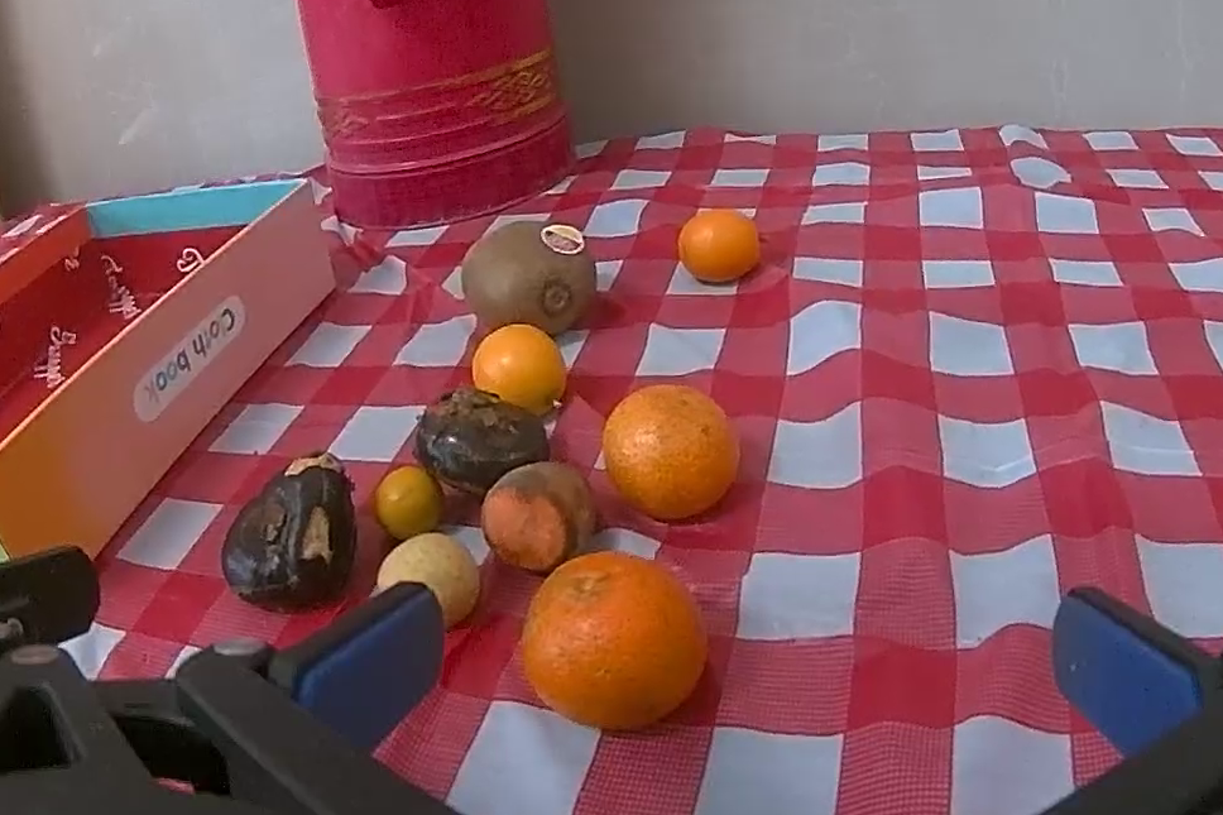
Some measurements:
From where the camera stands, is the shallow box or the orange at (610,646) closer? Going with the orange.
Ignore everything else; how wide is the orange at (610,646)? Maybe 4.2 centimetres.
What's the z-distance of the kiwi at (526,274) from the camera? About 36.4 centimetres.
